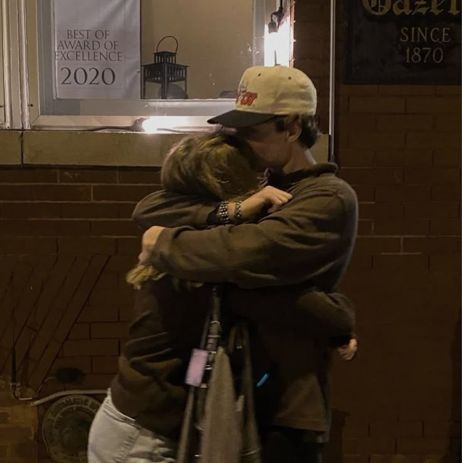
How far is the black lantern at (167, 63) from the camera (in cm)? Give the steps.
Opposite edges: (164, 36), (164, 99)
Actual size ≈ 31.3 cm
Apparent size = 99 − 36 = 63 px
Focal length ≈ 670 px
Distance = focal length × actual size / apparent size = 670 × 31.3 / 63 = 332.9 cm
